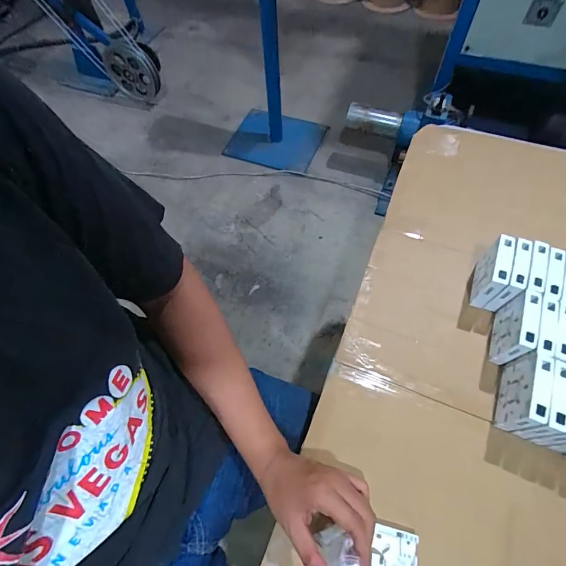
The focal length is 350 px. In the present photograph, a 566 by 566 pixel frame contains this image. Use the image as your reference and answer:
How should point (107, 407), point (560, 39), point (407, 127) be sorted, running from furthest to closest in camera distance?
point (407, 127), point (560, 39), point (107, 407)

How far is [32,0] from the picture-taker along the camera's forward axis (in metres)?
1.759

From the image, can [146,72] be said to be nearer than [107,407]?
No

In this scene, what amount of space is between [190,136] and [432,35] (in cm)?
168.1

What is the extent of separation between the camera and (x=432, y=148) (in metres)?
0.742

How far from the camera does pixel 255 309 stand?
1436 millimetres

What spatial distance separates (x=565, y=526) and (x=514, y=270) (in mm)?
322

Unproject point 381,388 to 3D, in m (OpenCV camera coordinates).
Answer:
(0.145, 0.155, 0.521)

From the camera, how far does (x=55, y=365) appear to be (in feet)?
0.827

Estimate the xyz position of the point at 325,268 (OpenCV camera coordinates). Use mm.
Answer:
(176, -60, 1457)

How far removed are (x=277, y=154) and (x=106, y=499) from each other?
1710 mm

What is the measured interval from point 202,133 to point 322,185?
2.338 feet

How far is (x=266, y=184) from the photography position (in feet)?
5.636

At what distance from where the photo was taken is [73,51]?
1.918m

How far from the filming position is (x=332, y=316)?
1.369 meters

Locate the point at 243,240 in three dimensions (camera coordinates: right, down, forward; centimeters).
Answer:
(-17.4, -18.7, 157.0)

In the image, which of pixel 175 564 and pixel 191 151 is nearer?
pixel 175 564

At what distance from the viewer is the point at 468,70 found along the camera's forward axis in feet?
4.700

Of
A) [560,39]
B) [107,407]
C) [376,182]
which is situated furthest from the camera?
[376,182]

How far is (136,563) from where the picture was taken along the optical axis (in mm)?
354

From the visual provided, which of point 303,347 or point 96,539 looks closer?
point 96,539

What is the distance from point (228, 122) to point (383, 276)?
1.624 meters

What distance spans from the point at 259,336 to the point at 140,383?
1.050 metres
